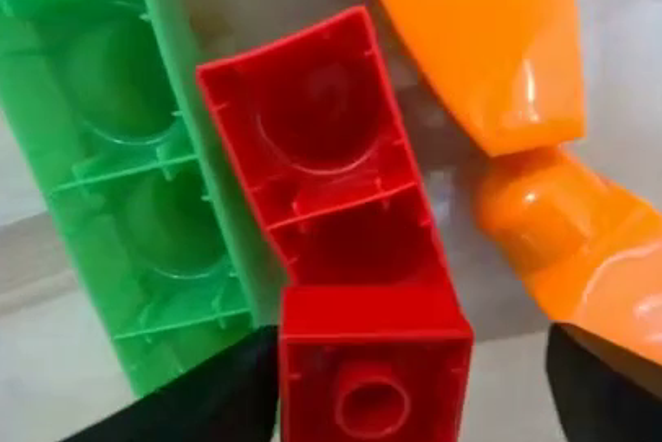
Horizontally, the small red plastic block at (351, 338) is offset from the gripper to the left.
